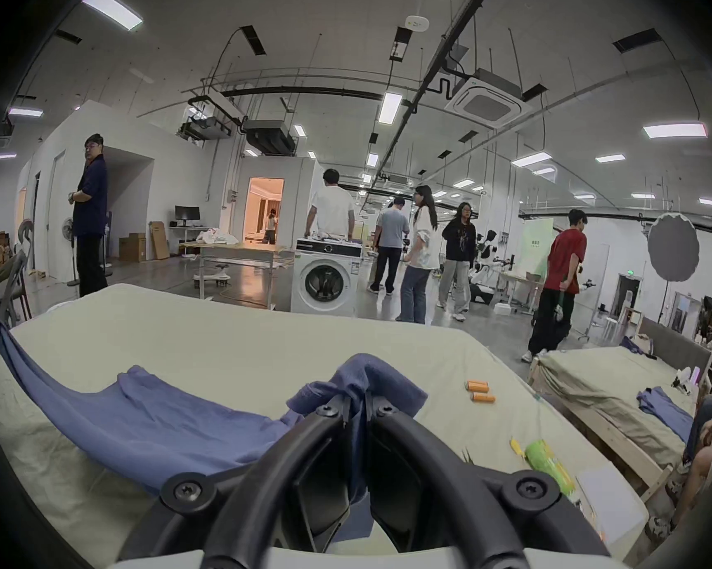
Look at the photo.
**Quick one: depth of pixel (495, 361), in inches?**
30.0 inches.

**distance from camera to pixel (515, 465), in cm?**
30.0 centimetres.

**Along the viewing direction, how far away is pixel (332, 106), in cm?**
631.1 centimetres.

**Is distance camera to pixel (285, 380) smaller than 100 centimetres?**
Yes.

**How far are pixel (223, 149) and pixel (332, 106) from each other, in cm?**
369.9 centimetres.

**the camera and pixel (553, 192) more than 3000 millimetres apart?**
Yes.

